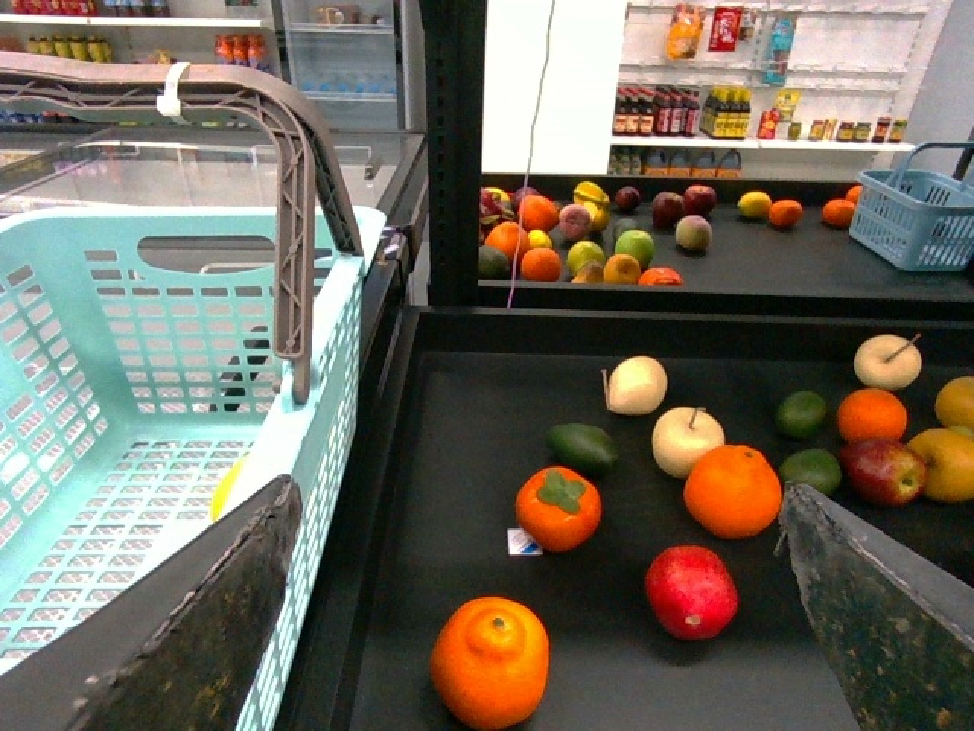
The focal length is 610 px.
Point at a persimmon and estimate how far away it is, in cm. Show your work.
Position in the image: (559, 509)
Opposite edges: (529, 478), (589, 538)
Size in the image = sqrt((589 - 529)**2 + (538 - 478)**2) = 85 px
Actual size ~ 8.4 cm
Depth = focal length * actual size / size in the image = 610 * 8.4 / 85 = 60.3 cm
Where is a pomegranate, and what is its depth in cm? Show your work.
Position in the image: (690, 591)
Opposite edges: (653, 612), (728, 574)
Size in the image = sqrt((728 - 653)**2 + (612 - 574)**2) = 84 px
Actual size ~ 7.2 cm
Depth = focal length * actual size / size in the image = 610 * 7.2 / 84 = 52.3 cm
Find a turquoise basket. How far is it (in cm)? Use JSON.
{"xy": [122, 383], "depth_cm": 51.2}
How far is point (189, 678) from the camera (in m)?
0.070
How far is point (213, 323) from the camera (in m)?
0.488
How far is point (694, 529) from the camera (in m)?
0.646
